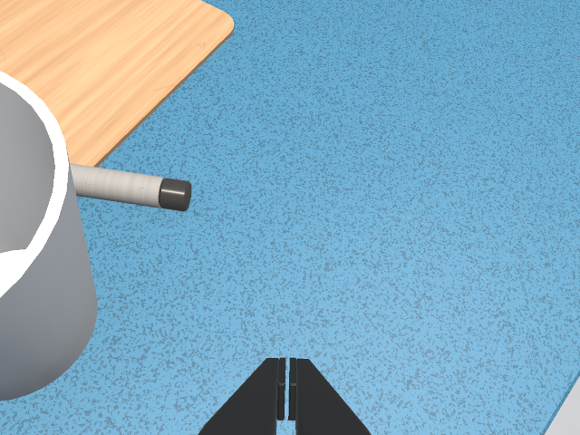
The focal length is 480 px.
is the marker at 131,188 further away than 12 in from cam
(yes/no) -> no
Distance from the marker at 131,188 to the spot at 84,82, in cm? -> ~8 cm
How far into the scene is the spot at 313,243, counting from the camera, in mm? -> ~216 mm
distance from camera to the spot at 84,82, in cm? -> ~24 cm
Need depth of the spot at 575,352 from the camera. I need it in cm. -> ~20 cm
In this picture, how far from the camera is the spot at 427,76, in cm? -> ~28 cm
